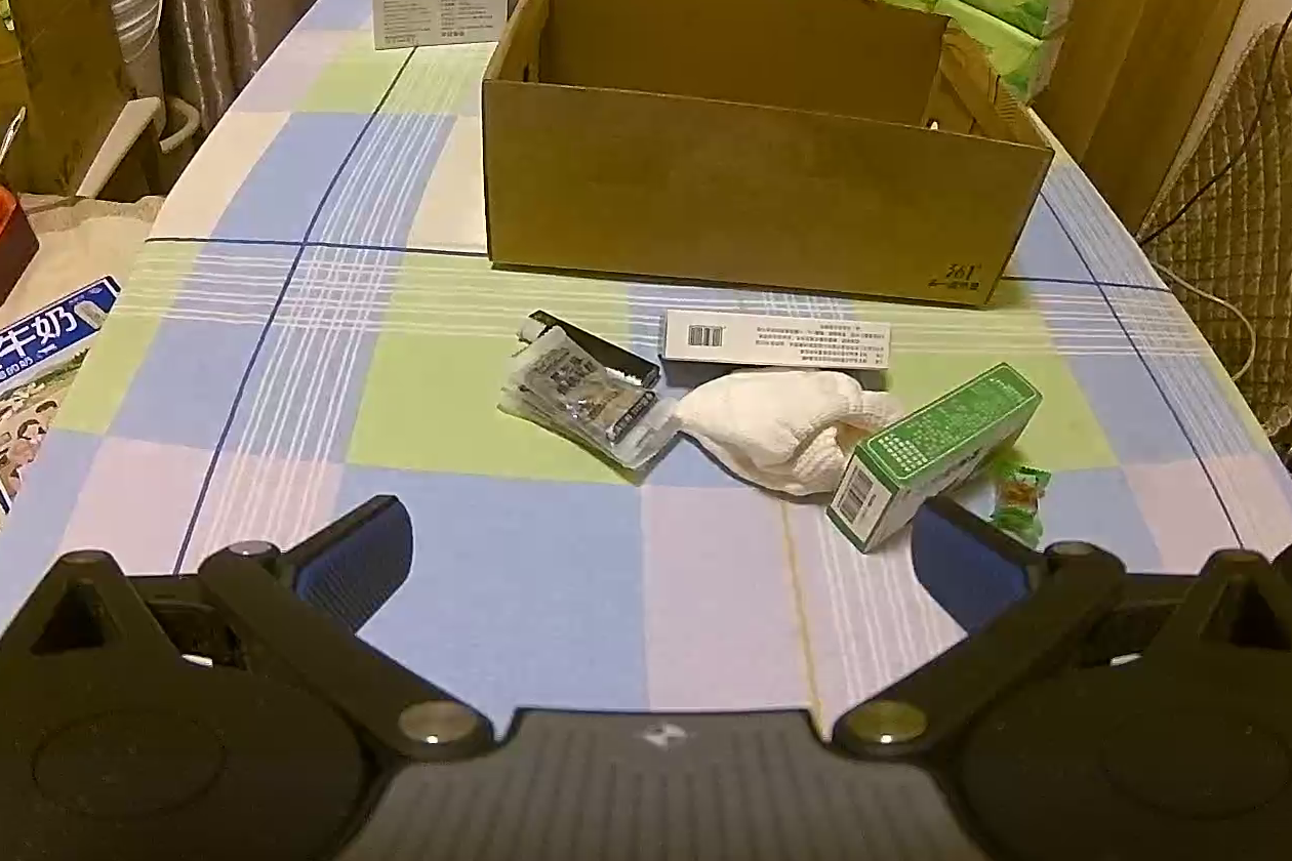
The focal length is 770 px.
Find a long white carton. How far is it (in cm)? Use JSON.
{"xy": [777, 338], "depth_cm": 40.6}
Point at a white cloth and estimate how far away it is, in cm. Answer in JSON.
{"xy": [782, 425], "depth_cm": 34.8}
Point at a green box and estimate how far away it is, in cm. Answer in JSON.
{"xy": [936, 451], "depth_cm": 33.1}
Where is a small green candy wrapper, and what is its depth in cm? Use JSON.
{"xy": [1018, 492], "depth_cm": 36.9}
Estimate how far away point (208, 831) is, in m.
0.040
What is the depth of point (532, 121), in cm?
40.3
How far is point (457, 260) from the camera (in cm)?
47.7
